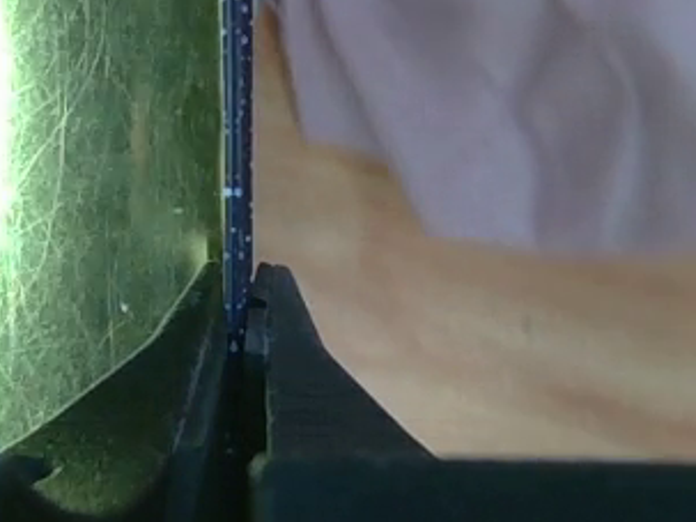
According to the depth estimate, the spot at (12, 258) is 17 cm from the camera.
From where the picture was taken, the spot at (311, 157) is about 39 cm away.
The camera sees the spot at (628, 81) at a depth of 27 cm.
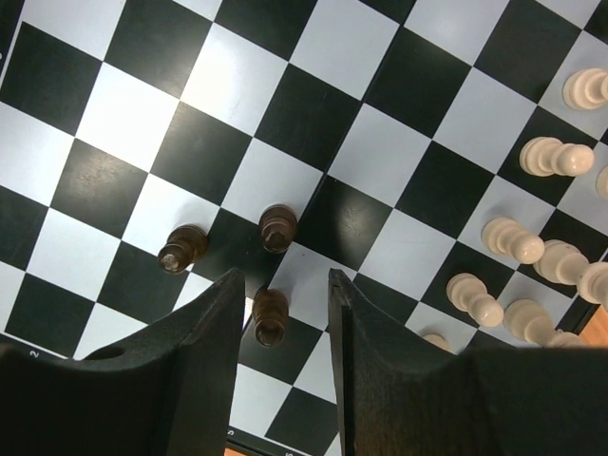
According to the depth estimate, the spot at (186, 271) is 17 cm from the camera.
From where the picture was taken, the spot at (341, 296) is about 11 cm away.
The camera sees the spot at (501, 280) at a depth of 18 cm.
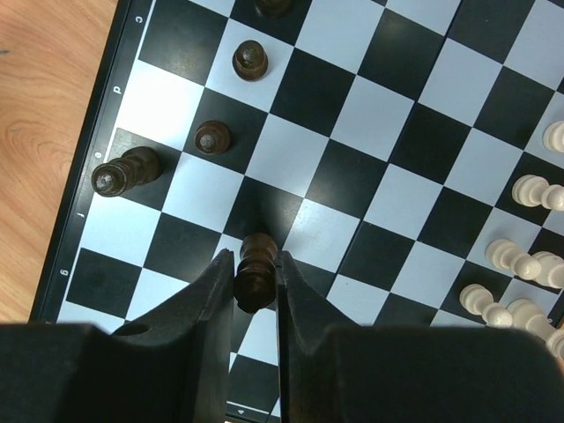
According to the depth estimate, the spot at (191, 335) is 7 cm from the camera.
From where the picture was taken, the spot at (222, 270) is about 12 cm away.
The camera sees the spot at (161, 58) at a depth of 17 cm.
